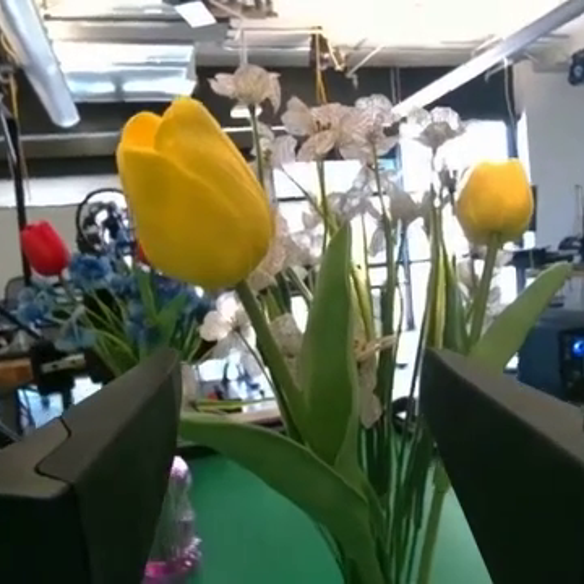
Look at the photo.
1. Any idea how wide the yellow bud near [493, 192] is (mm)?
approximately 34 millimetres
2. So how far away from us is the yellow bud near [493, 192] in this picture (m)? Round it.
approximately 0.24 metres
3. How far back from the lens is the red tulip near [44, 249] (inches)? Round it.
approximately 18 inches
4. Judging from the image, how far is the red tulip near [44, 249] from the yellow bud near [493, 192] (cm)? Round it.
approximately 37 centimetres
